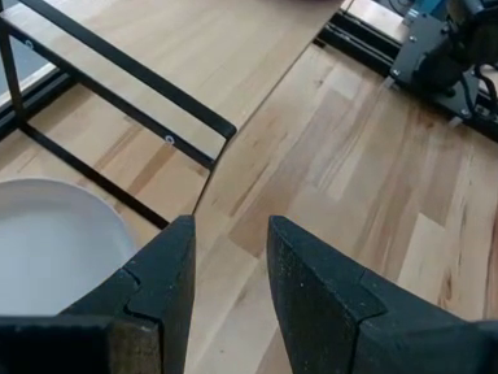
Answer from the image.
Input: Estimate the straight-line distance from the gripper tips to the round white shallow plate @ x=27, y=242.
(A) 21.3 inches
(B) 12.1 inches
Output: (B)
